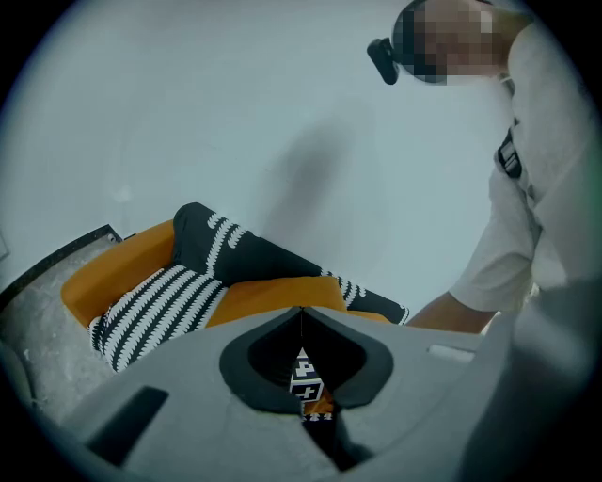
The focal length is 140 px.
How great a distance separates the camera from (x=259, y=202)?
62.2cm

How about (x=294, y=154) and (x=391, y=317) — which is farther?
(x=391, y=317)

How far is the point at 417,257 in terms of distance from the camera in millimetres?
690

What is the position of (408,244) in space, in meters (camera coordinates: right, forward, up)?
(0.575, 0.662, -0.028)

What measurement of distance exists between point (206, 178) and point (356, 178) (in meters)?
0.701

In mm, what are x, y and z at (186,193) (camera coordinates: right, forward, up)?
(-608, 605, 241)

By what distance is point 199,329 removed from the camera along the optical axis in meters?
0.419

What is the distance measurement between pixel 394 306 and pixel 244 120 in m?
1.325

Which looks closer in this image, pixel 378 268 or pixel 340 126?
pixel 340 126

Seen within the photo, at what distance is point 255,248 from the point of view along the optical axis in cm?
65.0

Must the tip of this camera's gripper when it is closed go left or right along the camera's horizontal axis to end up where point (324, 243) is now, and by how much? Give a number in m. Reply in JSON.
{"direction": "right", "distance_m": 0.102}

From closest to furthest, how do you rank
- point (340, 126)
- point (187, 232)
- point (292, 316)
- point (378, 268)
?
point (292, 316)
point (340, 126)
point (187, 232)
point (378, 268)

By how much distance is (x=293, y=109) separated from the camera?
1.522 ft

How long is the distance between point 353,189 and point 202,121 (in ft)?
2.559

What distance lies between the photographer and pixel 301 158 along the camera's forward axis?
54.4 centimetres

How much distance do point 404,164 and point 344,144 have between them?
29.7 centimetres

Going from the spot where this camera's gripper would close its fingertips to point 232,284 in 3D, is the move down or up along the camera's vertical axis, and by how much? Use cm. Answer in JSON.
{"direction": "down", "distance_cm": 17.9}

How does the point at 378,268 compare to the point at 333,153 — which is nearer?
the point at 333,153

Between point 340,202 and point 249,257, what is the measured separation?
487mm

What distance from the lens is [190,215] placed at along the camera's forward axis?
0.592 meters

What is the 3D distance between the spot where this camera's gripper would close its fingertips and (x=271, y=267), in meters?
0.580

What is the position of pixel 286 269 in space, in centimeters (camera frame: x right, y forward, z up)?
(-7.7, 67.1, -14.7)

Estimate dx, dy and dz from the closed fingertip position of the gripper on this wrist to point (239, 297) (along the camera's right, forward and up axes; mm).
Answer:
(-257, 400, -179)

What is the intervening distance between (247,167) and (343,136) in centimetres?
43.0

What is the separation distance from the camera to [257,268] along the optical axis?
0.656 meters

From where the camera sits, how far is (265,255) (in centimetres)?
65.8

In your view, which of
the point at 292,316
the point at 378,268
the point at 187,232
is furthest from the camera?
the point at 378,268
